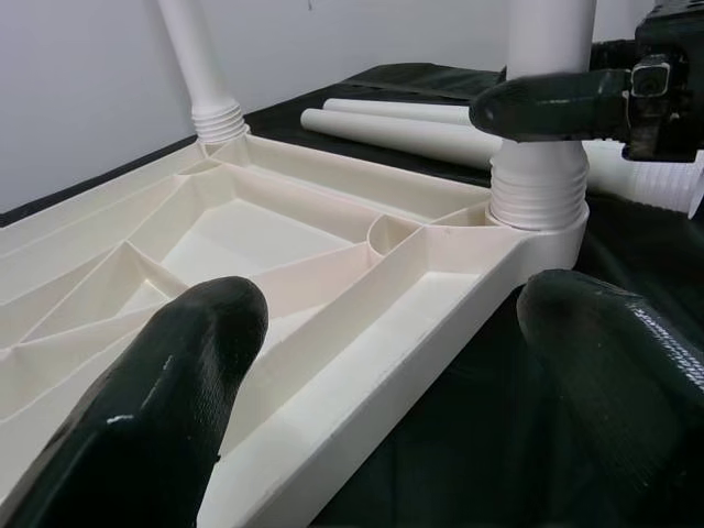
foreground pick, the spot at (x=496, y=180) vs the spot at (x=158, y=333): The spot at (x=158, y=333)
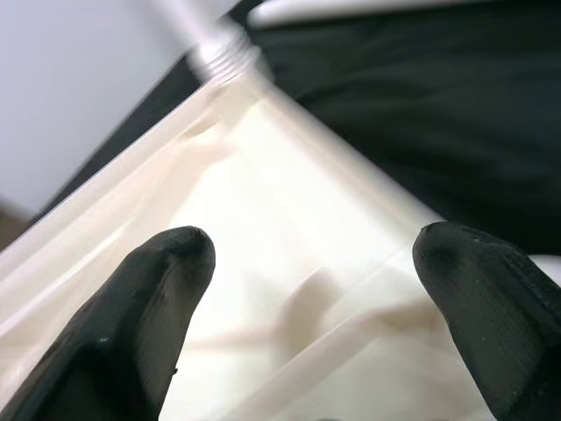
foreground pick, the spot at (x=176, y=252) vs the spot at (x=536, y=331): The spot at (x=536, y=331)
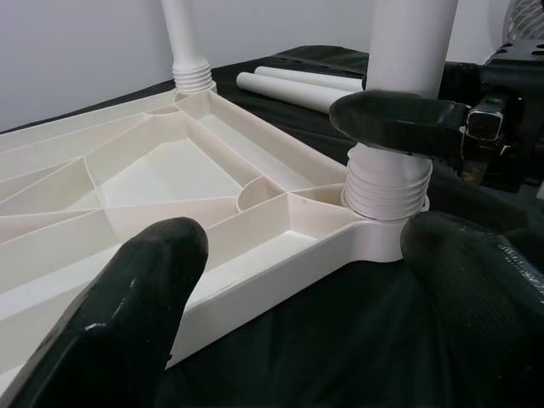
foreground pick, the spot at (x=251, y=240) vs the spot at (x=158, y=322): The spot at (x=158, y=322)
